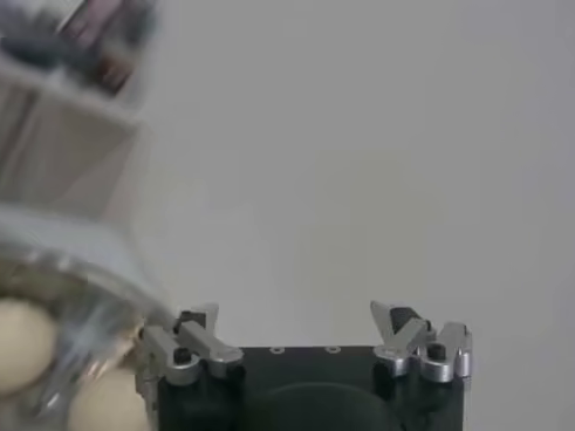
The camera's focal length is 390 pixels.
How far back from the lens is the steamer located at (7, 316) (cm)? Digits only.

30.3

How far does the camera sit from the spot at (220, 95) (cm)? Digits only.

79.8

How far from the camera would you say the spot at (405, 141) is (cm)? Digits only.

55.2

